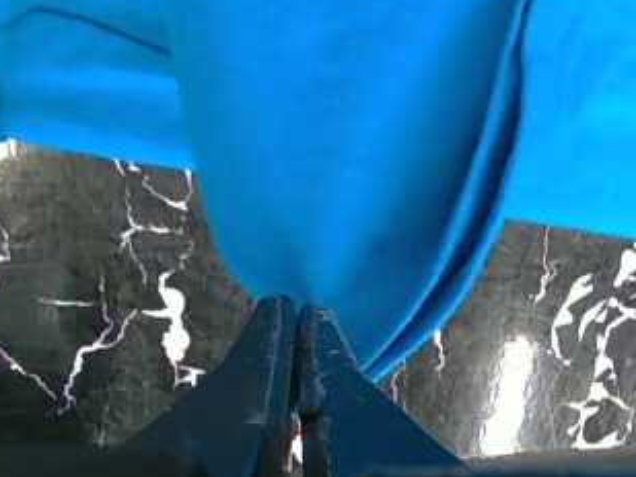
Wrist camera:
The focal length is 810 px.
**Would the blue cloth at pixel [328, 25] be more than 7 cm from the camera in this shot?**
yes

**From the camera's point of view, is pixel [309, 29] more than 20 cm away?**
no

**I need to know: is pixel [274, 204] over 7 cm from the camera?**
yes

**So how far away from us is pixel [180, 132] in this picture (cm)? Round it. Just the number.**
22

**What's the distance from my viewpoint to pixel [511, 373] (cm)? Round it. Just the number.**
30

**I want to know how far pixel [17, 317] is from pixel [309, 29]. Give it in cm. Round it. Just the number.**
14

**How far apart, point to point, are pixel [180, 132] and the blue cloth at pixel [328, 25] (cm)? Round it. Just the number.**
7

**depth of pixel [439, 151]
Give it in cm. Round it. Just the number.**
17

